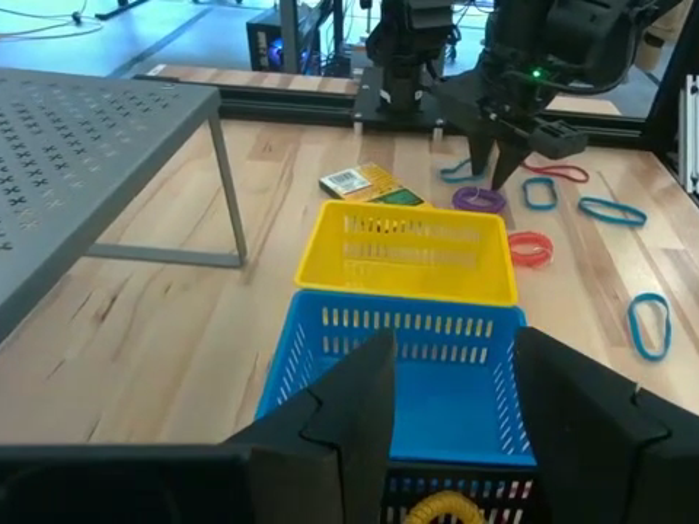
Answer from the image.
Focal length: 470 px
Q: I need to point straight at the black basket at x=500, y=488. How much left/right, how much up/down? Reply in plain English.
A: The end effector points straight at the black basket at x=500, y=488 after shifting 3 centimetres right and 13 centimetres down.
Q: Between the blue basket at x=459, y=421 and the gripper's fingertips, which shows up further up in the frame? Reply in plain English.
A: In the frame, the gripper's fingertips appear further up.
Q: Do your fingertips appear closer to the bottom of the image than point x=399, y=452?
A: No.
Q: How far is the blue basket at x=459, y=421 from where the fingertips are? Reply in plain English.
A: Measured from the fingertips, the blue basket at x=459, y=421 is 22 centimetres away.
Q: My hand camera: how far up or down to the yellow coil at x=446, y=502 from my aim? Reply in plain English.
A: To bring the jaws onto the yellow coil at x=446, y=502 vertically in the wrist view, the gripper should travel 13 centimetres down.
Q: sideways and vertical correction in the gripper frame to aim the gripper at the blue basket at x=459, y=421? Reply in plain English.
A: To center the blue basket at x=459, y=421 on the tool axis, the gripper moves 2 centimetres right and 15 centimetres down.
